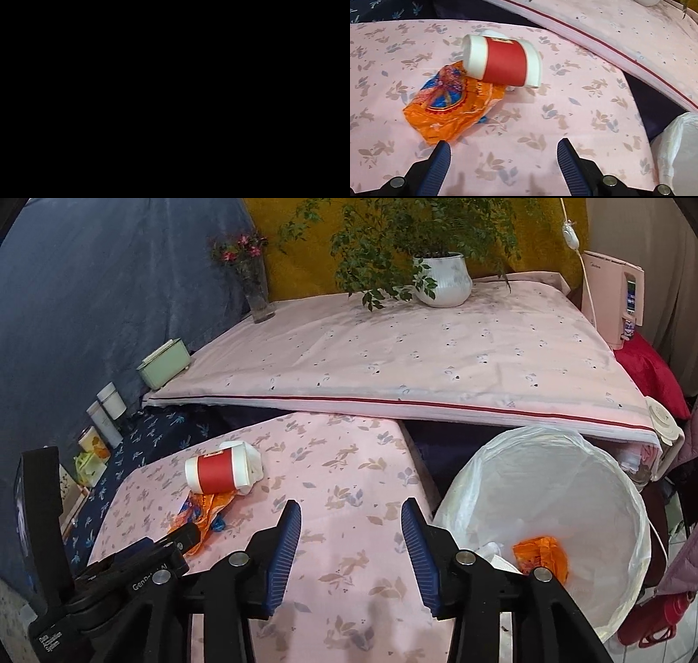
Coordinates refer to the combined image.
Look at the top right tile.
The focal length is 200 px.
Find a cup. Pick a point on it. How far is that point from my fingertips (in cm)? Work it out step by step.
Where the fingertips would meet: at (502, 140), depth ≈ 13.1 cm
Cup: at (502, 62), depth ≈ 21.6 cm
Forward = object depth - fingertip depth = 21.6 - 13.1 = 8.5 cm
Right of the fingertips ≈ 0.0 cm
Down from the fingertips ≈ -6.4 cm
Distance = sqrt(forward^2 + right^2 + down^2) = sqrt(8.5^2 + 0.0^2 + (-6.4)^2) = 10.6 cm
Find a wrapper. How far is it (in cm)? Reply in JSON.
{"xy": [450, 106], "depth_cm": 22.7}
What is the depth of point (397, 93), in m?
0.248
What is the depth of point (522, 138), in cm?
22.9
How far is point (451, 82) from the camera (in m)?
0.243
